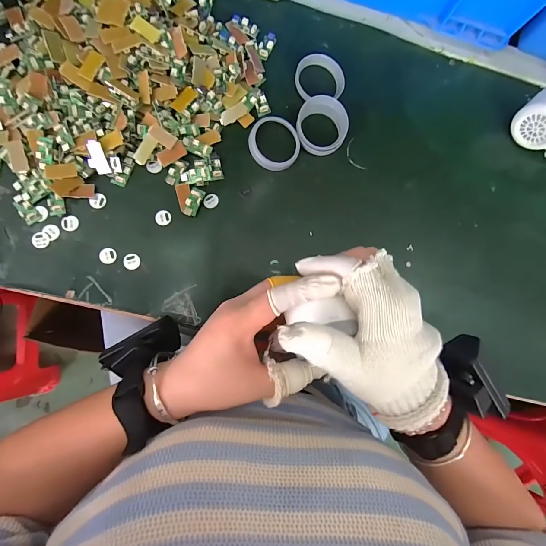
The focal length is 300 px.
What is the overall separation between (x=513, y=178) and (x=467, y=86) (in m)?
0.137

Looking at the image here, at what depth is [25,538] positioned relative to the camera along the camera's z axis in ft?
0.682

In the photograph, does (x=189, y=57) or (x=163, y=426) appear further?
(x=189, y=57)

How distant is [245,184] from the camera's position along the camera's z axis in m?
0.341

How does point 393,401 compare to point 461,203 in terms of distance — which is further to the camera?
point 461,203

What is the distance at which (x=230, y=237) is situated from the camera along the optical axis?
0.338 metres

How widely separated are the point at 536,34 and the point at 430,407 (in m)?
0.495

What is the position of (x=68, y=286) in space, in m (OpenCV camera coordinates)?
(-0.210, 0.014, 0.312)

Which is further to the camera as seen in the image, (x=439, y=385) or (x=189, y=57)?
(x=189, y=57)

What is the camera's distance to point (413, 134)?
391 millimetres

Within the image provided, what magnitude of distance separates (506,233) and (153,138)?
17.44 inches

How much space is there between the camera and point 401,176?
15.00 inches

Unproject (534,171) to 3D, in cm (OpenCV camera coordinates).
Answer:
(35.1, -13.7, 40.8)

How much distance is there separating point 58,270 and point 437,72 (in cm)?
51.7

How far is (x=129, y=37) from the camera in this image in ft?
1.060

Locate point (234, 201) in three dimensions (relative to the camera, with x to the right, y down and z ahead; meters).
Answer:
(-0.043, -0.080, 0.338)

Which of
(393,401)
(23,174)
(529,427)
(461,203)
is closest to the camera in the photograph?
(393,401)

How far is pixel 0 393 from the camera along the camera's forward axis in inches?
30.73

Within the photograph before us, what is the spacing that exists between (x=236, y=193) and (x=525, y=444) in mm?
1018

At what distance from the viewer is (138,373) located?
0.248m

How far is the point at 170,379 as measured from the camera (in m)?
0.228

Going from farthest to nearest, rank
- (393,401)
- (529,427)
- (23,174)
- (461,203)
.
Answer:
(529,427) → (461,203) → (23,174) → (393,401)

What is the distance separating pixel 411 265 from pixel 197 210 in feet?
0.845
